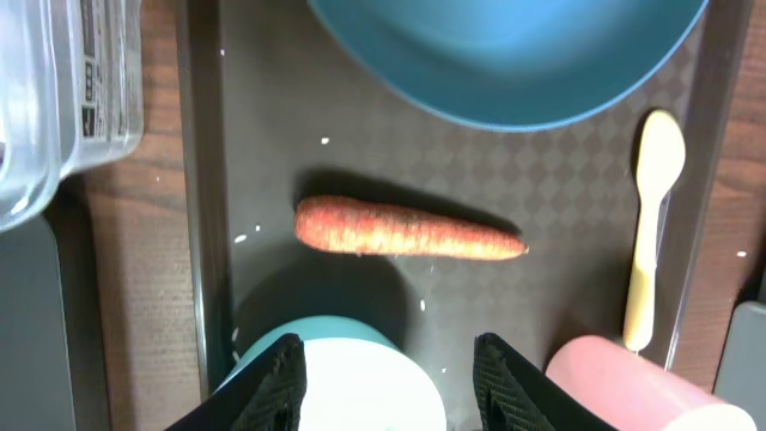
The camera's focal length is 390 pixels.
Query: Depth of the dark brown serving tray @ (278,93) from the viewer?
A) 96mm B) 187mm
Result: B) 187mm
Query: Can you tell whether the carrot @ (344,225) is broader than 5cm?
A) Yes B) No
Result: B) No
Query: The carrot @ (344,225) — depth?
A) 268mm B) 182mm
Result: B) 182mm
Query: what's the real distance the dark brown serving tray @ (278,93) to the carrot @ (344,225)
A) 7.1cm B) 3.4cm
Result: A) 7.1cm
